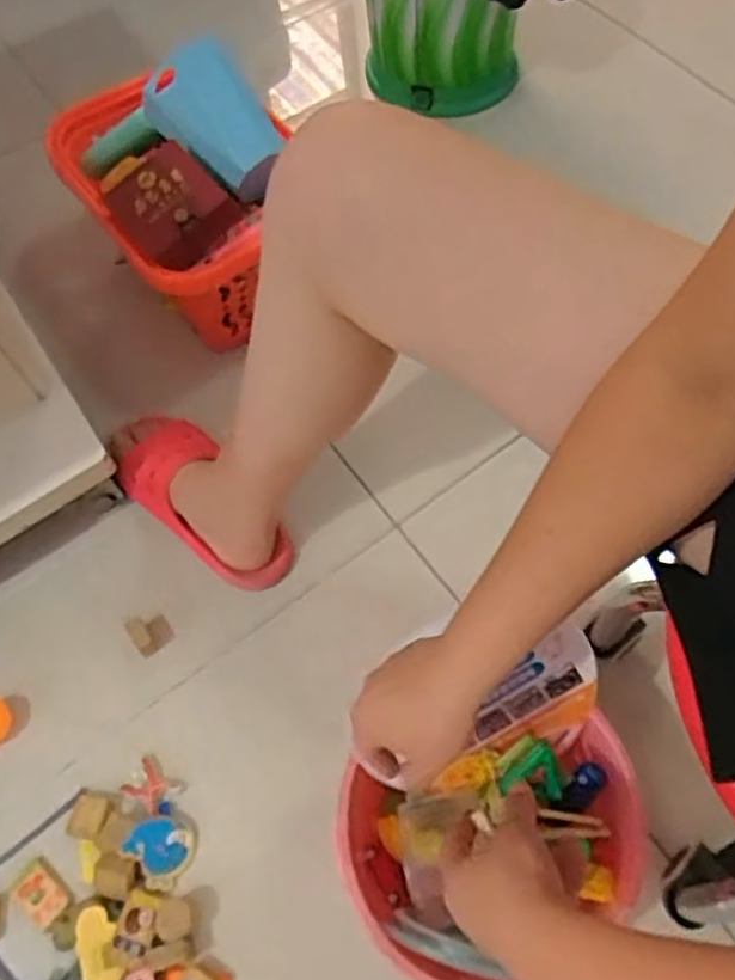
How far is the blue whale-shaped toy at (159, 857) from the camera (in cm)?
70.5
